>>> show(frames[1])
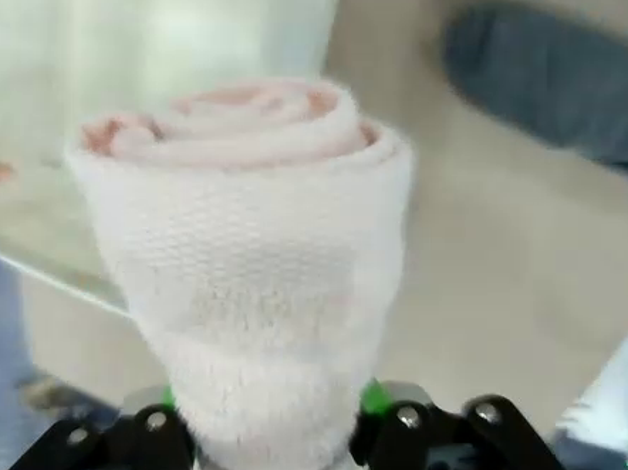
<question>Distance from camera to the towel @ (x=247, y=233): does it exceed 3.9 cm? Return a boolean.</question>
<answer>true</answer>
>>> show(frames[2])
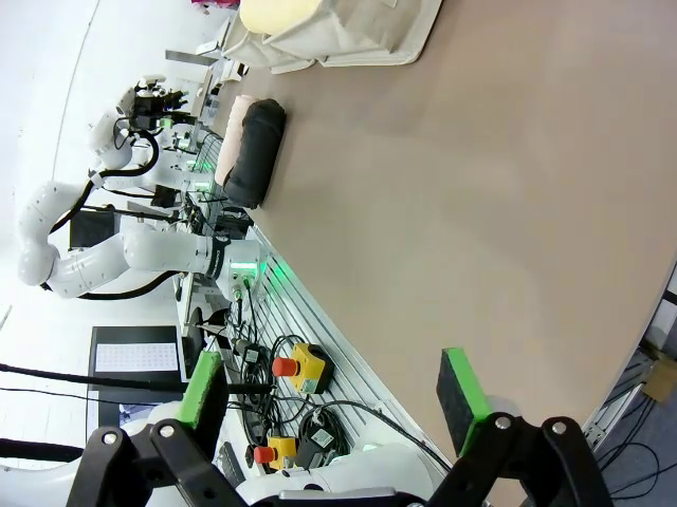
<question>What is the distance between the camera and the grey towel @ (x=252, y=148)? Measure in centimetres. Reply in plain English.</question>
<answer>The depth is 67.9 cm.</answer>
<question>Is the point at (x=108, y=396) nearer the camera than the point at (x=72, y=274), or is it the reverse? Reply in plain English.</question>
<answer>The point at (x=72, y=274) is closer to the camera.</answer>
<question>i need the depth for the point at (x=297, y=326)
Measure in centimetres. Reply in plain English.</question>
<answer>The point at (x=297, y=326) sits about 85.4 cm away.</answer>
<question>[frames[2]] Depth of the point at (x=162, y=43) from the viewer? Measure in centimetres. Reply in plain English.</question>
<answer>It's 408.8 cm away.</answer>
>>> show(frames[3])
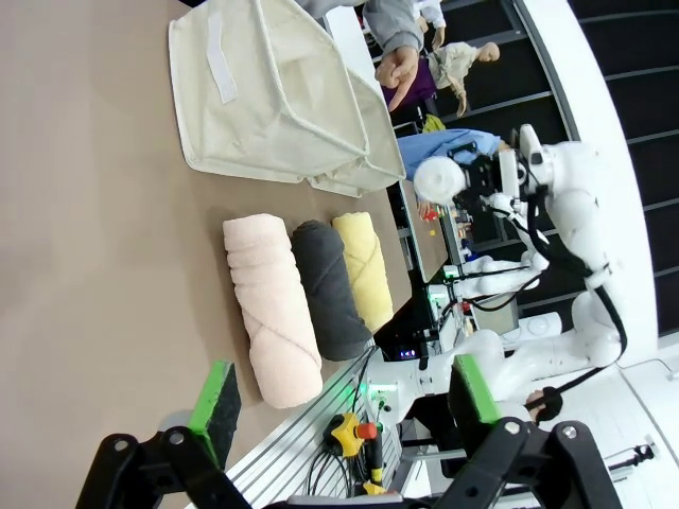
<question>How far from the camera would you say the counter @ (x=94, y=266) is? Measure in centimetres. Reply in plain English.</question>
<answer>27.1 cm.</answer>
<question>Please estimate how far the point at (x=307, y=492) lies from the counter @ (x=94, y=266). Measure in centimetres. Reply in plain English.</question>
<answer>~63.1 cm</answer>
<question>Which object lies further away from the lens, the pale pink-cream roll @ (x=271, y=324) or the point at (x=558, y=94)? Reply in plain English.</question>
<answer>The point at (x=558, y=94) is deeper.</answer>
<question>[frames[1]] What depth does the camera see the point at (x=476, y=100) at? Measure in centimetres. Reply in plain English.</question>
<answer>Estimated at 27.9 cm.</answer>
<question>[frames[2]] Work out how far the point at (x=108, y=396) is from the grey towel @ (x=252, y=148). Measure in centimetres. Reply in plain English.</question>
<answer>Roughly 94.0 cm in a straight line.</answer>
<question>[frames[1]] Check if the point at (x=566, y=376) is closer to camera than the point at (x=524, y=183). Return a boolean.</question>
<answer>false</answer>
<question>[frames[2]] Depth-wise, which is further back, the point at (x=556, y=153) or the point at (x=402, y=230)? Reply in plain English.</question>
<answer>The point at (x=402, y=230).</answer>
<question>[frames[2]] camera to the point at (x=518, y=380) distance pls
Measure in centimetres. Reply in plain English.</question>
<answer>Approximately 23.9 cm.</answer>
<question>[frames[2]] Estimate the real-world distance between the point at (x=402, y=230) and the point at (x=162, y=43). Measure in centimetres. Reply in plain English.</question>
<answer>Around 524.2 cm.</answer>
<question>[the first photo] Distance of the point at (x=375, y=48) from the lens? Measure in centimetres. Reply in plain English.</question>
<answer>Roughly 33.5 cm from the viewpoint.</answer>
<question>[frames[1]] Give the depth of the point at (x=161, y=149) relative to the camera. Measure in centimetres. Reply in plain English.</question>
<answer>I'd say 9.2 cm.</answer>
